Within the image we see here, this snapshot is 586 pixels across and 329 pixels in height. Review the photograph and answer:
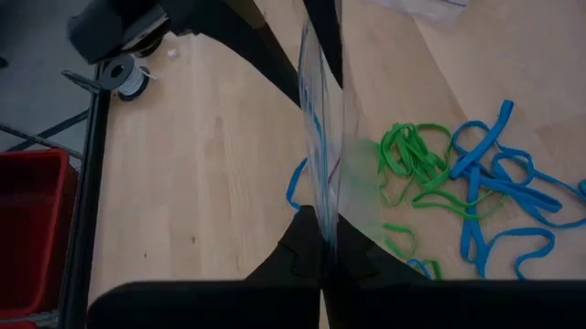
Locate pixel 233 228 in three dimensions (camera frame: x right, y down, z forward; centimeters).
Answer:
(-6.7, 6.7, 32.4)

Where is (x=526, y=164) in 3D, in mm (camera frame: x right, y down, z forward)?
(192, -3, 242)

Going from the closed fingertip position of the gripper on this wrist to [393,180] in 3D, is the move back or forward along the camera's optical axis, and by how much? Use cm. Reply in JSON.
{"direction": "forward", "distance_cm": 17.0}

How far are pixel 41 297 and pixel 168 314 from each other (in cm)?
120.6

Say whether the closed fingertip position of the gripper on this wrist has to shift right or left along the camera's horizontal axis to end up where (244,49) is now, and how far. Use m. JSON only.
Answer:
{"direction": "left", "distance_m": 0.035}

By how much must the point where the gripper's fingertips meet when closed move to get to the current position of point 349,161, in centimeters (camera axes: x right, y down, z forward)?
(4.5, -2.5, 19.4)

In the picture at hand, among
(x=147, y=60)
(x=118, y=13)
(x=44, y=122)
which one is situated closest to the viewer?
(x=118, y=13)

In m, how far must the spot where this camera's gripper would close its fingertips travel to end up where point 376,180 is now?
0.19

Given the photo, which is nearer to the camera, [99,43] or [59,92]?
[99,43]

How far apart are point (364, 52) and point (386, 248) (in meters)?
0.22

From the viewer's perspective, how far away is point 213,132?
1.262 feet

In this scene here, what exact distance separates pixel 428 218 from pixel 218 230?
8.52 inches

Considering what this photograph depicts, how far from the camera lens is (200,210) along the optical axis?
349mm

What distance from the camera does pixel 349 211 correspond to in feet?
0.93

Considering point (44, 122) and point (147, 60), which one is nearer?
point (147, 60)

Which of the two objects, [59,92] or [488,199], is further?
[59,92]

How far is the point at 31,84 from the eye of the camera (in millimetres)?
2120

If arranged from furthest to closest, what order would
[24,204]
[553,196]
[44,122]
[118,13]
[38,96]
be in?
[38,96] → [44,122] → [24,204] → [553,196] → [118,13]

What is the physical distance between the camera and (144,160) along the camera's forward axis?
0.41 meters

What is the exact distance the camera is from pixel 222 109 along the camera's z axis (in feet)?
1.29

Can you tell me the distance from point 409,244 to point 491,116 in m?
0.14

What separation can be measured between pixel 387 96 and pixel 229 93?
20.7 centimetres

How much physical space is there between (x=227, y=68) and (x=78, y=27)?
297 mm

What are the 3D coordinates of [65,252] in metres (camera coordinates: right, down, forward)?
(-0.771, 0.288, 0.984)

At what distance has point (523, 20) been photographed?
0.29 meters

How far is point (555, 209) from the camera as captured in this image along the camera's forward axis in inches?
8.84

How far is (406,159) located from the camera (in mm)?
275
